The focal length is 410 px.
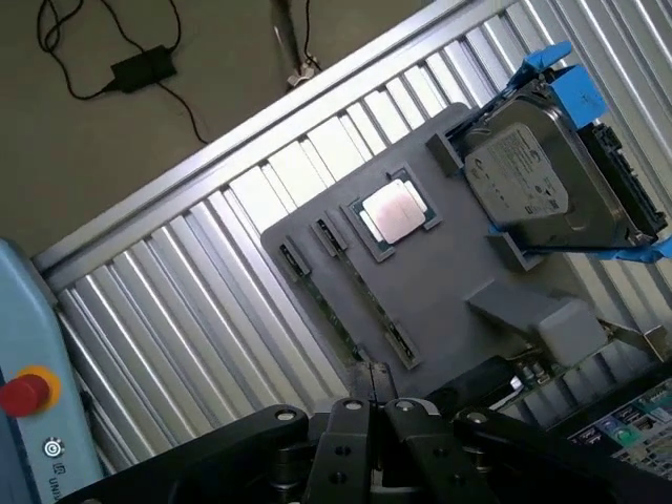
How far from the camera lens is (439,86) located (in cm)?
35.1

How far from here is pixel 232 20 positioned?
1161mm

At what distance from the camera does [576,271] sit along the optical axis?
35.5 cm

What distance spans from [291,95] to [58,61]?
47.21 inches

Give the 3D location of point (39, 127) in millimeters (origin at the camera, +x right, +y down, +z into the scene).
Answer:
(-857, -375, 1183)

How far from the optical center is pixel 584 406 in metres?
0.35

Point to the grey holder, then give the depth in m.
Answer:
(441, 282), 0.349 m

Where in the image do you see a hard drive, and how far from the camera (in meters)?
(546, 177), 0.235 meters

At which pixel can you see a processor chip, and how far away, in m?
(394,213), 0.333 m

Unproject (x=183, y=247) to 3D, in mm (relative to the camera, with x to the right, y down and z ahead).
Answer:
(-131, -8, 356)

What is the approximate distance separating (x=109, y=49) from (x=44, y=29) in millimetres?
199

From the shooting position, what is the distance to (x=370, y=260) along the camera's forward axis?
34.8cm

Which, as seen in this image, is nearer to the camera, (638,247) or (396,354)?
(638,247)

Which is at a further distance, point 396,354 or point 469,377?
point 396,354

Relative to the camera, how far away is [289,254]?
1.073ft

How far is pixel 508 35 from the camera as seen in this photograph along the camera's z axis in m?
0.35

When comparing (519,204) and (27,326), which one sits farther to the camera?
(27,326)

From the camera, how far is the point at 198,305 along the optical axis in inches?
14.06

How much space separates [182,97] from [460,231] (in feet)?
3.53

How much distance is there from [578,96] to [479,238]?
0.17 m

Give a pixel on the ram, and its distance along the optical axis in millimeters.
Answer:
(338, 326), 349 millimeters
